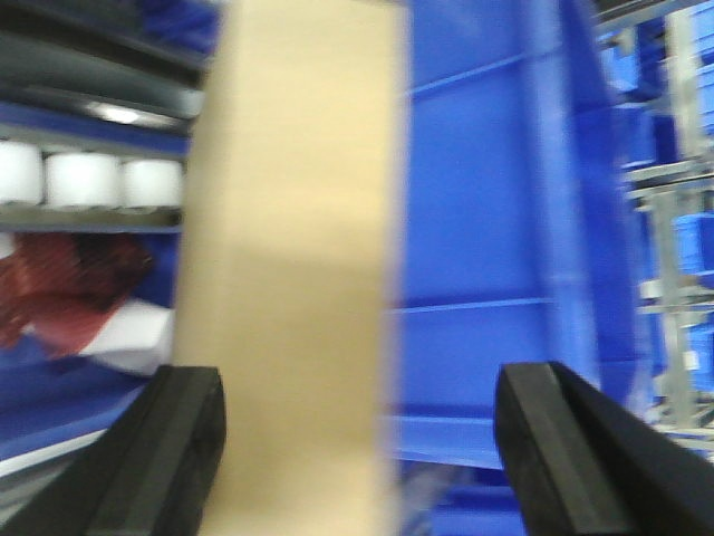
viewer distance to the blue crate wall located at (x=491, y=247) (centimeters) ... 30
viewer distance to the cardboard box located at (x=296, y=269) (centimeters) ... 15
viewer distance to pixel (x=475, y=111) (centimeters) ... 30
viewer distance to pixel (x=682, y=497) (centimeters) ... 6
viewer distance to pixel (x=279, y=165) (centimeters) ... 16
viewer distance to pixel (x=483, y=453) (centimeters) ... 31
